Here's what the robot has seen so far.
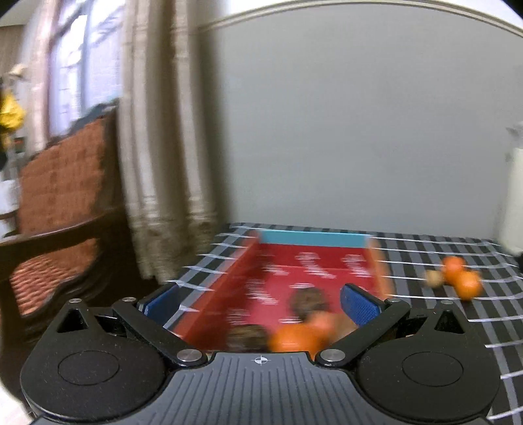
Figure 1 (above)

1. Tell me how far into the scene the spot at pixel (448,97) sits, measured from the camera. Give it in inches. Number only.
13.3
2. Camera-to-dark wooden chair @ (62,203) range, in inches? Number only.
27.3
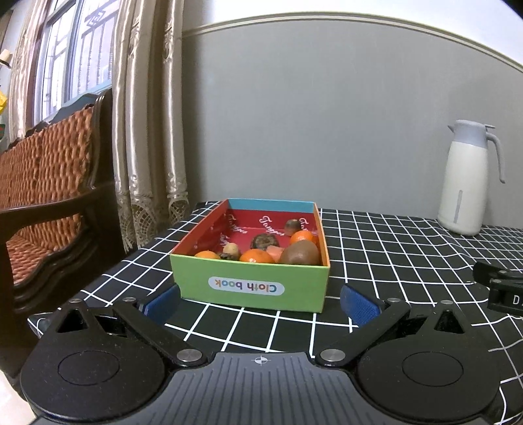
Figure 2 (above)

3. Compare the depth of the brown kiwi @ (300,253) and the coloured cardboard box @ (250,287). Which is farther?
brown kiwi
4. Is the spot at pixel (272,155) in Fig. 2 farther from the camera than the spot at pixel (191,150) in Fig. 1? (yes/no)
yes
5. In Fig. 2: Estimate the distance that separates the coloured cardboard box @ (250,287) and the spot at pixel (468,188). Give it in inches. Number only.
20.0
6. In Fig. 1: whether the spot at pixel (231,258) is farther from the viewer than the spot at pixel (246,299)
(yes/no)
yes
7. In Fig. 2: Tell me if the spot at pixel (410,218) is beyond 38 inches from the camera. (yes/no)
no
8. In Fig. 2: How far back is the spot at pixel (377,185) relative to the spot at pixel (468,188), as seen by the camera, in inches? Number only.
7.2
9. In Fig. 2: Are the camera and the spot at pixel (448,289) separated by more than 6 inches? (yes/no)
yes
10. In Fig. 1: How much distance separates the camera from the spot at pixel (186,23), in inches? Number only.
16.5
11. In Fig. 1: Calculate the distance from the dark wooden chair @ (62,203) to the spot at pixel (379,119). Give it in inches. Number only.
40.7
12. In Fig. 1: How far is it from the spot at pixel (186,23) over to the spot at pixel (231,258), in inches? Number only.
22.2
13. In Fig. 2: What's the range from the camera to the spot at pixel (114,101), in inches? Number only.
20.1
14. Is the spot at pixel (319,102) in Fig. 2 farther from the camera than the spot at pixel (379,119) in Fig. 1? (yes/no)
yes
